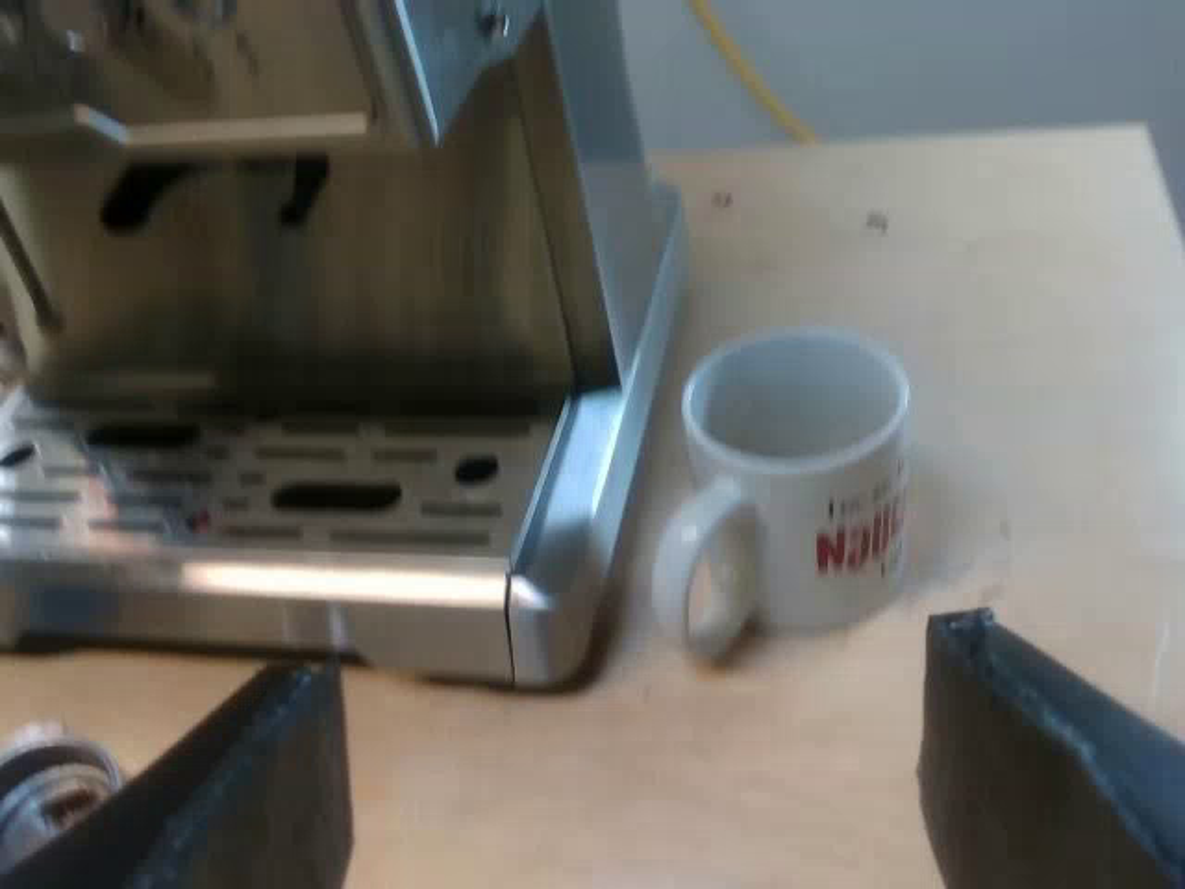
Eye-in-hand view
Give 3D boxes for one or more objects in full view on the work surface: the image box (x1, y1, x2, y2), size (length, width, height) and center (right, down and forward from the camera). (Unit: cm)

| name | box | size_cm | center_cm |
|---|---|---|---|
| white mug | [652, 328, 909, 657] | [11.7, 7.9, 9.4] | [6.5, 2.4, 43.9] |

